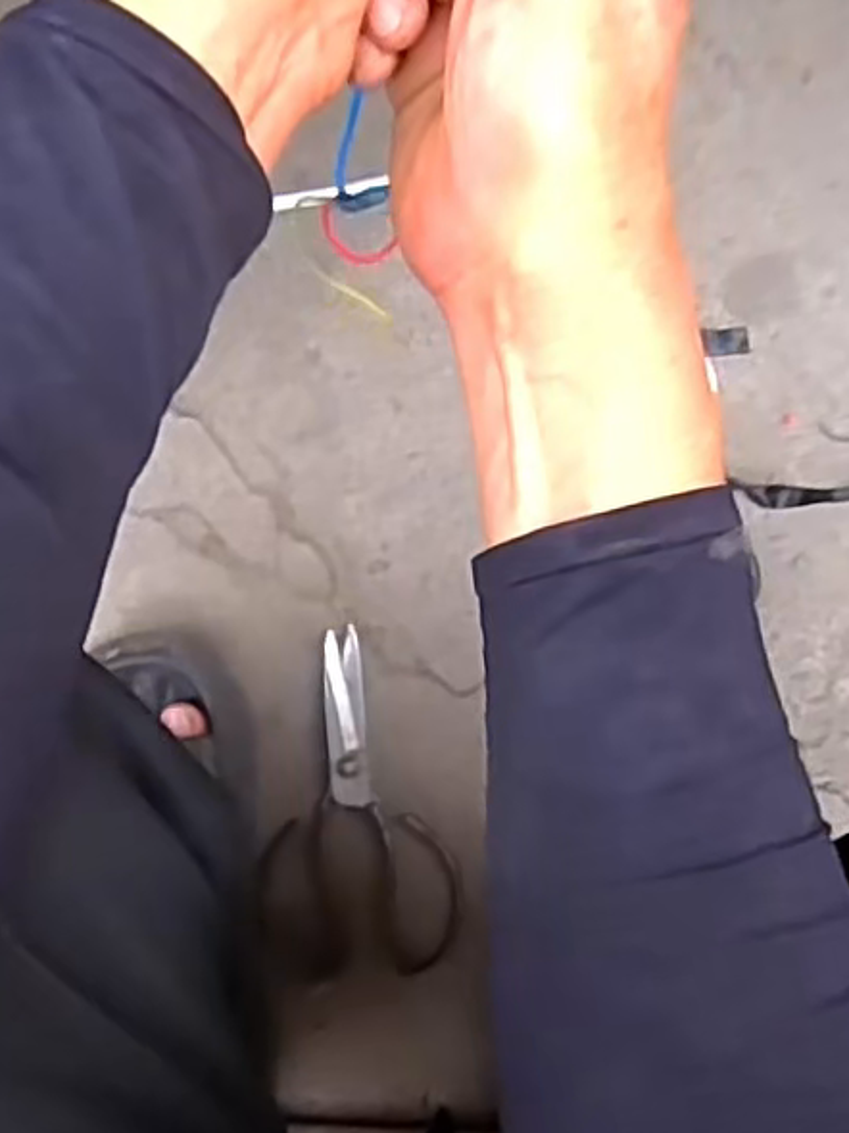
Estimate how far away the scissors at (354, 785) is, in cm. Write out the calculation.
Edge pixels: (354, 624), (314, 980)
Real size parallel to the image plane ≈ 21.2 cm
Size in the image = √((354 - 314)² + (980 - 624)²) = 358 px
Focal length ≈ 1140 px
Depth = focal length × real size / size in the image = 1140 × 21.2 / 358 = 67.5 cm
